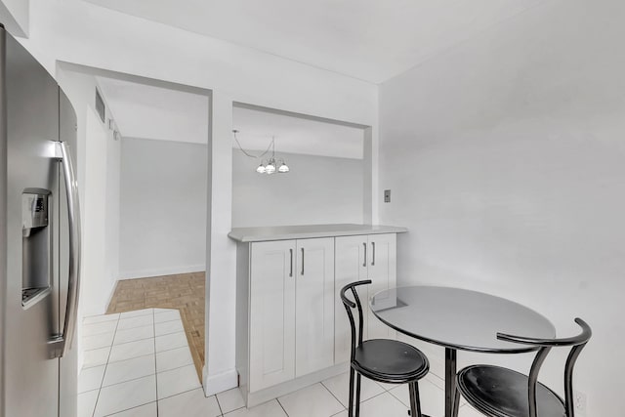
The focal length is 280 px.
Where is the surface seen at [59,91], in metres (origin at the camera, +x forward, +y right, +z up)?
(1.08, -0.98, 0.45)

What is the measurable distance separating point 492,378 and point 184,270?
535 centimetres

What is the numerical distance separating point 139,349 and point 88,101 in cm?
226

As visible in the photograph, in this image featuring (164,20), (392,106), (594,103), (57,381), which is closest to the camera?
(57,381)

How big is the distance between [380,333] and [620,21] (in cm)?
237

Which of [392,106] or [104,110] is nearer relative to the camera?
[392,106]

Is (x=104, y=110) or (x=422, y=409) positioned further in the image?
(x=104, y=110)

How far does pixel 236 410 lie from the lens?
5.86 ft

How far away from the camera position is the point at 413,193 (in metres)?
2.46

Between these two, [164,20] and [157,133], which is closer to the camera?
[164,20]

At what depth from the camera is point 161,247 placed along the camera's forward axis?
17.2ft

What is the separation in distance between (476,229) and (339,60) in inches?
67.1

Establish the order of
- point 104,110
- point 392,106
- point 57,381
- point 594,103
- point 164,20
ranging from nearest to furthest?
1. point 57,381
2. point 594,103
3. point 164,20
4. point 392,106
5. point 104,110

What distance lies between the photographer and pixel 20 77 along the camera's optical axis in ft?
2.54

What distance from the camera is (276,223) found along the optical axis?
6.43 m

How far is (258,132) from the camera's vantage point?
4.65m

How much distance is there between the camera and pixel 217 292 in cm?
198

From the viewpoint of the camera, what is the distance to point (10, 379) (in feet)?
2.41

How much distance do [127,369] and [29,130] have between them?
7.07 feet

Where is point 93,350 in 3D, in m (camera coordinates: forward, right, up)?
(2.51, -1.97, -1.27)

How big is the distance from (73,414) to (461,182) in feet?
8.75

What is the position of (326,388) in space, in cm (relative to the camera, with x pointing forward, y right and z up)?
(203, 10, -130)

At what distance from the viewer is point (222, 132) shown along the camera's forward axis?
78.8 inches
